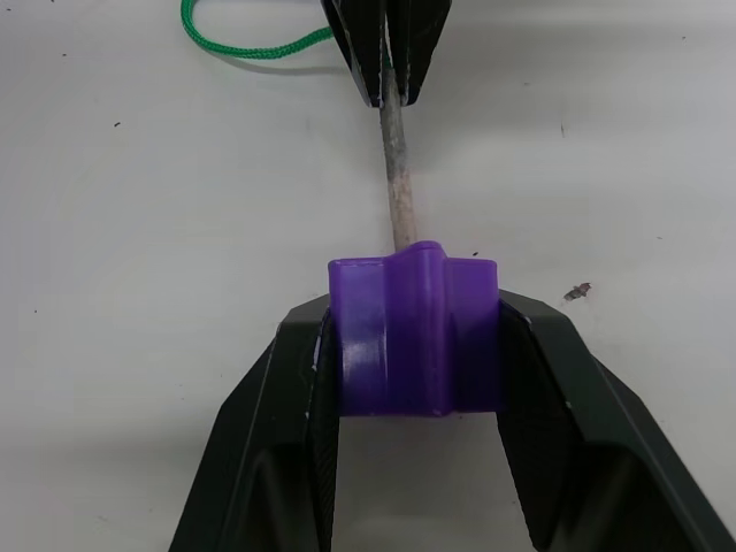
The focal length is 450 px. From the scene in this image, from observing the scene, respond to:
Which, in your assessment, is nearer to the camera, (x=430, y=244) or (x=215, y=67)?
(x=430, y=244)

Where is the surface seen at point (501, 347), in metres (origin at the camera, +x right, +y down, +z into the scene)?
(0.023, 0.013, 0.079)

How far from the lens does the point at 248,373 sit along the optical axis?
6.9 centimetres

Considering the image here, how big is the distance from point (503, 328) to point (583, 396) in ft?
0.065

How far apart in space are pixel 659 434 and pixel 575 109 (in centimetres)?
9.1

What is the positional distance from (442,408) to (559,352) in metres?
0.022

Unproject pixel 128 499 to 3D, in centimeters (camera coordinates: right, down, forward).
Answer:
(-4.9, 4.7, 9.1)

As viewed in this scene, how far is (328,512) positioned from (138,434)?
0.050 m

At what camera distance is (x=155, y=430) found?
0.096 meters

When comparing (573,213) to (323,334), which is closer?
(323,334)

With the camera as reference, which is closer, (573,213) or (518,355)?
(518,355)

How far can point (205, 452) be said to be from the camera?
60 millimetres

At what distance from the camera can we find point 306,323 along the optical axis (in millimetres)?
78

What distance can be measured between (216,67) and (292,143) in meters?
0.036

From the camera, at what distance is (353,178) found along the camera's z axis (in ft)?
0.381

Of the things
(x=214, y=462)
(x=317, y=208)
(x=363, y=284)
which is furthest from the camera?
(x=317, y=208)

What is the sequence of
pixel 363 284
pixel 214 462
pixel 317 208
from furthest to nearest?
pixel 317 208, pixel 363 284, pixel 214 462

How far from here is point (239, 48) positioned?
13.2cm

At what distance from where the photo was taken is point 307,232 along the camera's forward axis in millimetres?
112

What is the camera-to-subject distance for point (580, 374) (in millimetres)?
64

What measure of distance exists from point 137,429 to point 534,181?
0.110 m

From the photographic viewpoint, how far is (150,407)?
97mm

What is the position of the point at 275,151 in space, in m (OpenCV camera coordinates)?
(-0.025, -0.032, 0.119)
